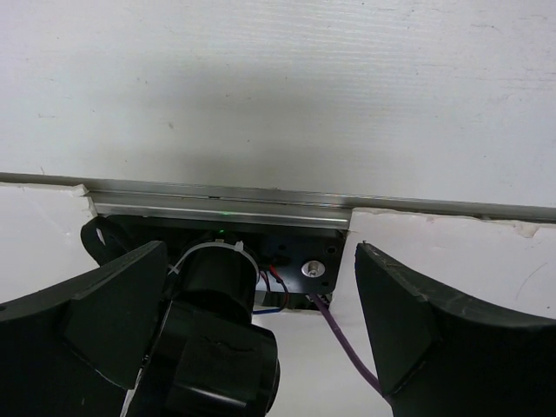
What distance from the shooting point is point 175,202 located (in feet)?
0.89

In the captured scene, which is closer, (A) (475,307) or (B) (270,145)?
(A) (475,307)

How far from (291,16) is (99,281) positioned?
168 mm

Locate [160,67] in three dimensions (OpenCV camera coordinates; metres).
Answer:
(-0.068, -0.088, 0.207)

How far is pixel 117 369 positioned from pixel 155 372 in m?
0.07

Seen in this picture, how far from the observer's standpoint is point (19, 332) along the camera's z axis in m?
0.06

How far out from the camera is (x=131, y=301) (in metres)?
0.11

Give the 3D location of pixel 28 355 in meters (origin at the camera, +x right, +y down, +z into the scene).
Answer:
(-0.045, 0.027, 0.063)

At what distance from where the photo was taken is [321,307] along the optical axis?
12.93 inches

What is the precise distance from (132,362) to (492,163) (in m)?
0.25

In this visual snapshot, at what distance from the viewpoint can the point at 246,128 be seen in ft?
0.75

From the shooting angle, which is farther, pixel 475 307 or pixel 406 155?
pixel 406 155

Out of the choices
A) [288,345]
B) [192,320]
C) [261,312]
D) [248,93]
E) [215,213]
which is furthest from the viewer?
[288,345]

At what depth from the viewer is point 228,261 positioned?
255 millimetres

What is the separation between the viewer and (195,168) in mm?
249

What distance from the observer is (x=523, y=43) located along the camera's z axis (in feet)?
0.62

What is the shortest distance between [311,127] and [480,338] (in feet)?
0.59

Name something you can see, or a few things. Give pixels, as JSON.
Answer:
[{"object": "purple cable", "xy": [343, 343]}]
